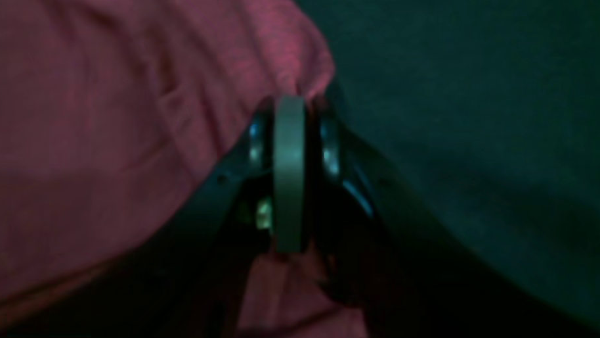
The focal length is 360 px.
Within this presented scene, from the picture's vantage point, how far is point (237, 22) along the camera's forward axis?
0.507ft

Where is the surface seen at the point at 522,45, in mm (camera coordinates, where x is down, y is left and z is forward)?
(-56, -101, 160)

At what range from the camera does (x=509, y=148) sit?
16.2 centimetres

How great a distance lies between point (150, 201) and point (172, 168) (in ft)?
0.071

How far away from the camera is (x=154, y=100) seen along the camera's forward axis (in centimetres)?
15.7

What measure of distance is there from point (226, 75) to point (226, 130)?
0.078ft

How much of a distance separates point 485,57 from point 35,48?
212mm

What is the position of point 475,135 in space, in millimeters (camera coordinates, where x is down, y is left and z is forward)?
(-15, -80, 162)

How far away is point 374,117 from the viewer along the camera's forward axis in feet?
0.537

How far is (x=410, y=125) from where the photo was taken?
0.163 meters

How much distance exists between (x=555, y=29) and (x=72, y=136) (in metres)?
0.230

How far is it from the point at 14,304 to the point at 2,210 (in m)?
0.044

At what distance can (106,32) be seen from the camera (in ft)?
0.535

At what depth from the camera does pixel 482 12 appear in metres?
0.160

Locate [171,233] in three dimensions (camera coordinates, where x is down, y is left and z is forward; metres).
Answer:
(0.012, 0.024, 0.067)

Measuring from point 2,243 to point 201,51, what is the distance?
0.435 ft

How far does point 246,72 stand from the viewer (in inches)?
5.99

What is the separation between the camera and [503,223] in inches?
6.38
